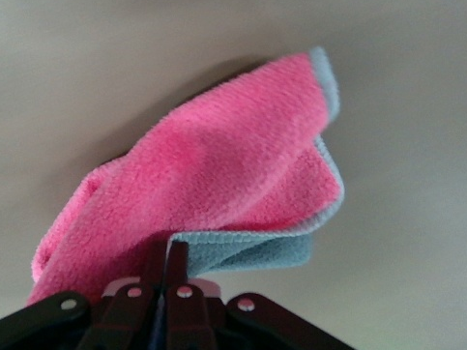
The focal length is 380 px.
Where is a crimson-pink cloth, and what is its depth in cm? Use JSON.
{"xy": [230, 162], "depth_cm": 15.3}
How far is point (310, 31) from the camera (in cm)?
16.8
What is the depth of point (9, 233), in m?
0.19
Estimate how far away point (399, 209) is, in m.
0.23
